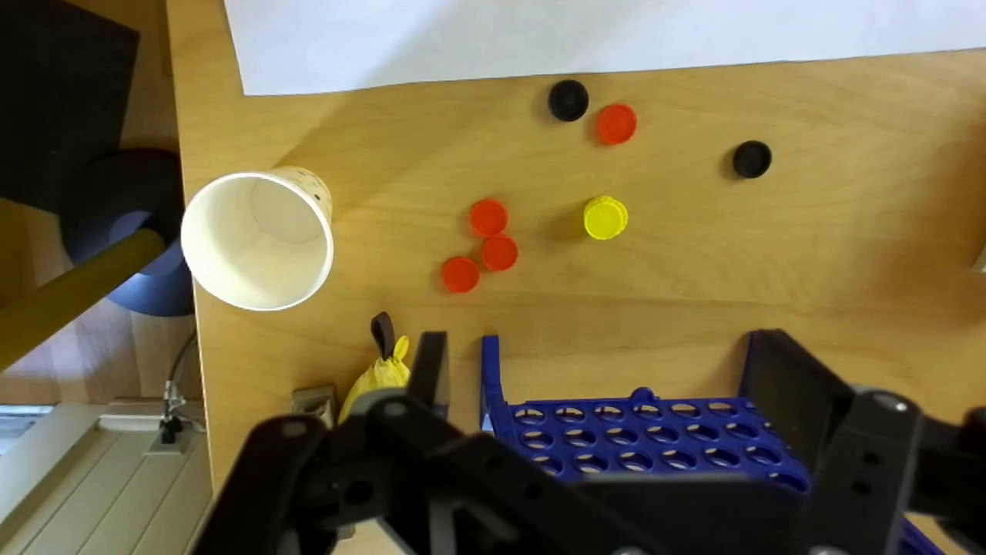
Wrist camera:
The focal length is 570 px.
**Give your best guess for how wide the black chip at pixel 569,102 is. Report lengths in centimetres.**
That'd be about 3.2 centimetres.

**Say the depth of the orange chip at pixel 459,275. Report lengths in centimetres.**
The camera is 48.6 centimetres from the orange chip at pixel 459,275.

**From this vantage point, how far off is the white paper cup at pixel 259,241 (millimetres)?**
Looks like 442 millimetres.

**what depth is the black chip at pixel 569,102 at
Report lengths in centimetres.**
It's about 44.2 centimetres away.

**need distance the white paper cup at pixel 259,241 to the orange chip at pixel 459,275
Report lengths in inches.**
About 6.4 inches, straight-line.

